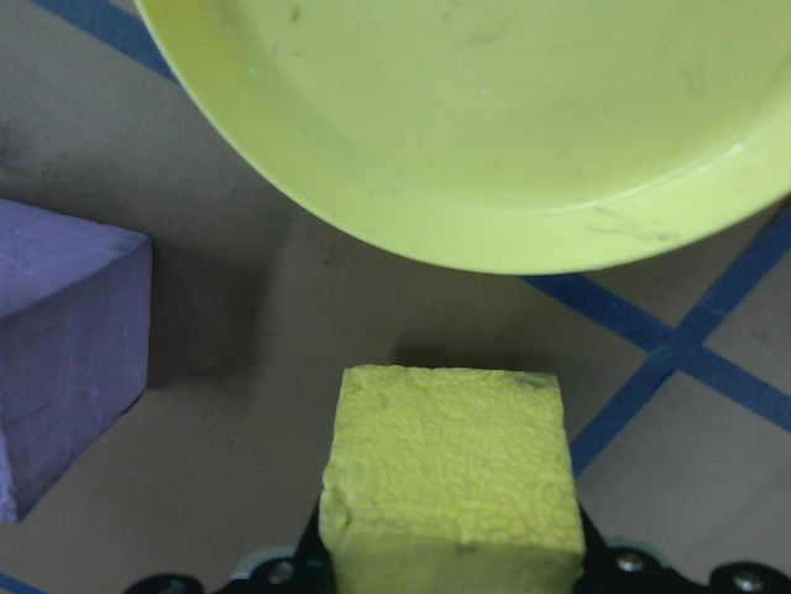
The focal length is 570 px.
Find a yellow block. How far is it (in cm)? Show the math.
Location: (452, 470)
Edges: (323, 479), (572, 479)
Size in pixels = 572 - 323 = 249 px
Physical size: about 6.0 cm
Depth = focal length * physical size / size in pixels = 570 * 6.0 / 249 = 13.7 cm
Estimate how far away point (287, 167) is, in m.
0.14
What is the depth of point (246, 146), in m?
0.14
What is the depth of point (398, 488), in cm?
13.7
